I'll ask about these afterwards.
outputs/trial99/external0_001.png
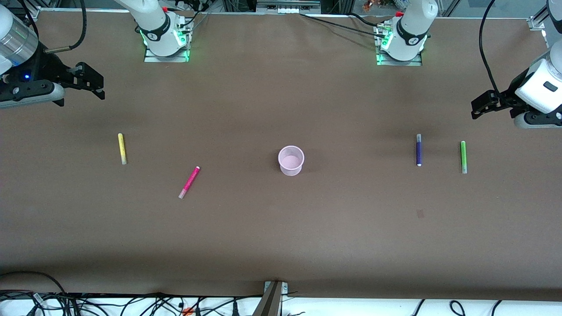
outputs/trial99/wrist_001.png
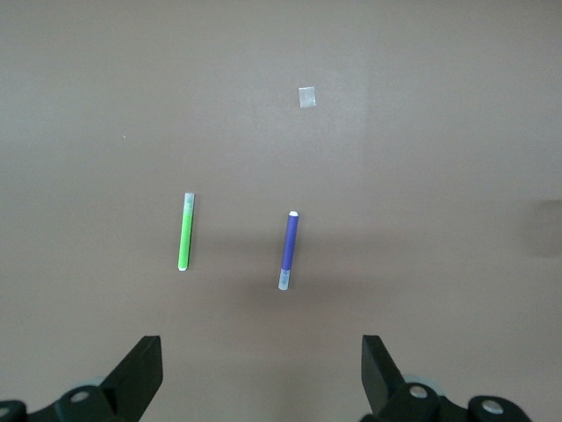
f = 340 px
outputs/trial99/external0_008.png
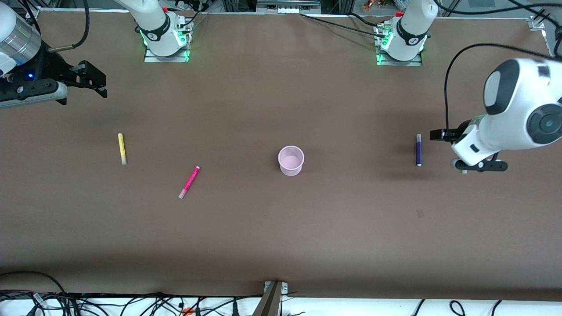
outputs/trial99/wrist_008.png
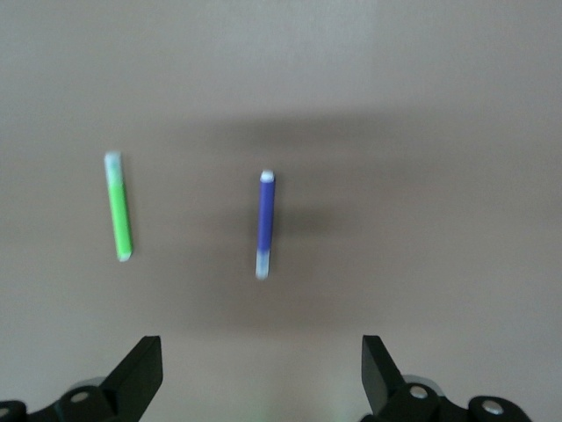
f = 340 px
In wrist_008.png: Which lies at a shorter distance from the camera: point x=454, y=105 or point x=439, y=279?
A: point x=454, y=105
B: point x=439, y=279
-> A
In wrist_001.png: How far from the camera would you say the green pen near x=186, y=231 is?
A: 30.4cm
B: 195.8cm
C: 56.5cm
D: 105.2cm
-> C
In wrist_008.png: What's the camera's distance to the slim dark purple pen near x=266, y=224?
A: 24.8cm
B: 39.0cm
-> B
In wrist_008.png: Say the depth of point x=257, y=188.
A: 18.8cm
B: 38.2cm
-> B
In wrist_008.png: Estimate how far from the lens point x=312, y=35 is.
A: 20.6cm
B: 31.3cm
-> B
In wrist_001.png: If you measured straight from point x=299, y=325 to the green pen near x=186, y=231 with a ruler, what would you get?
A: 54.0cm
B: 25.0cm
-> B
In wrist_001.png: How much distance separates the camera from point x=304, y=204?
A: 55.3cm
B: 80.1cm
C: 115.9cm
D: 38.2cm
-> A
